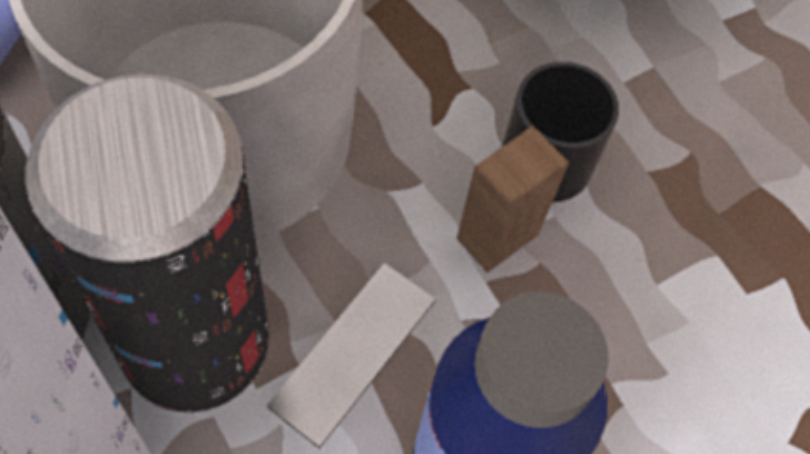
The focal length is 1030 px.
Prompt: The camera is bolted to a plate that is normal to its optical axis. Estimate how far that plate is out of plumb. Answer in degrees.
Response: 64

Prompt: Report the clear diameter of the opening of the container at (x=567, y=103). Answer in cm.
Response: 3.3

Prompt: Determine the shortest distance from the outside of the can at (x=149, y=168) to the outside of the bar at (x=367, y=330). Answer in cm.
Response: 0.9

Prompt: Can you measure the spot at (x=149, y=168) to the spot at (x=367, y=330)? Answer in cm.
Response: 14.3

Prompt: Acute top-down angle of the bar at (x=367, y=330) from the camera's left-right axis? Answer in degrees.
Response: 54

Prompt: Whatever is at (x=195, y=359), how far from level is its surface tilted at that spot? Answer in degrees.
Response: 90

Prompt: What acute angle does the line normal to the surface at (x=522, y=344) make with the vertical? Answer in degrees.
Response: 0

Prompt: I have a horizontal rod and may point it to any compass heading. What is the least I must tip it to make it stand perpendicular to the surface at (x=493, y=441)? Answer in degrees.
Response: 24

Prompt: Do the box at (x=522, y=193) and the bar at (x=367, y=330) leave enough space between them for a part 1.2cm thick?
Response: Yes.

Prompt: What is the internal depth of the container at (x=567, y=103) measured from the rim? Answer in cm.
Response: 3.7

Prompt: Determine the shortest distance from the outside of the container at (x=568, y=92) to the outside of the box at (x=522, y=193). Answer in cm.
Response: 0.7

